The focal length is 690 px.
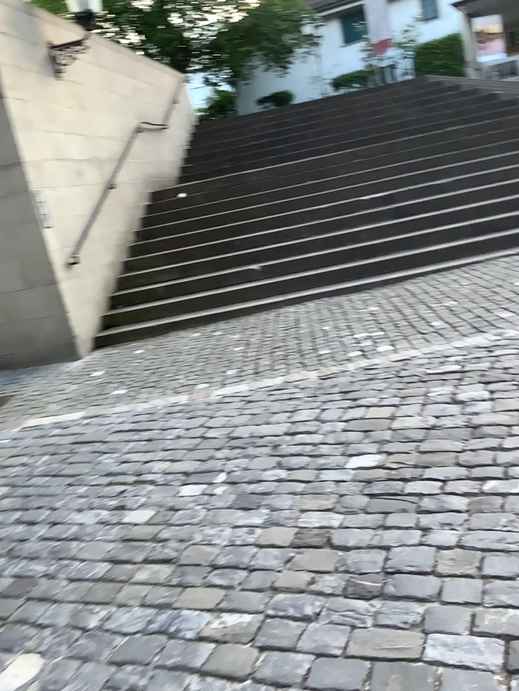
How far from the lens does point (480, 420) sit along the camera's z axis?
3.21 meters

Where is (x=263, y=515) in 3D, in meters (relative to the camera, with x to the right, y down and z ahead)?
(0.02, 0.69, 2.83)

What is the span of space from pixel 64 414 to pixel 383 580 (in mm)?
3312

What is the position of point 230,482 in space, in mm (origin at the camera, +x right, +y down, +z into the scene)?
(-133, 636, 3214)

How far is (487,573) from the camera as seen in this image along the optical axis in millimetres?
2106

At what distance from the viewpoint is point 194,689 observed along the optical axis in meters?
1.92

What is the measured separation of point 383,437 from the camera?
10.8ft

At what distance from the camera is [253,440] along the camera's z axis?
3.68 m

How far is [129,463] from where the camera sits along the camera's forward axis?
3.73 m

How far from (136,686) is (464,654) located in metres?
0.92

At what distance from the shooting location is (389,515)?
2.58 metres

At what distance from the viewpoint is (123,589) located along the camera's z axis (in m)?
2.50

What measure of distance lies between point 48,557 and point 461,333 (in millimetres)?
3037

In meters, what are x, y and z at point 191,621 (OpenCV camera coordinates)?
(-0.22, 0.89, 2.23)

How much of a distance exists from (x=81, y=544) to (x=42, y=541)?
0.23m

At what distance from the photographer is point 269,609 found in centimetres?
220
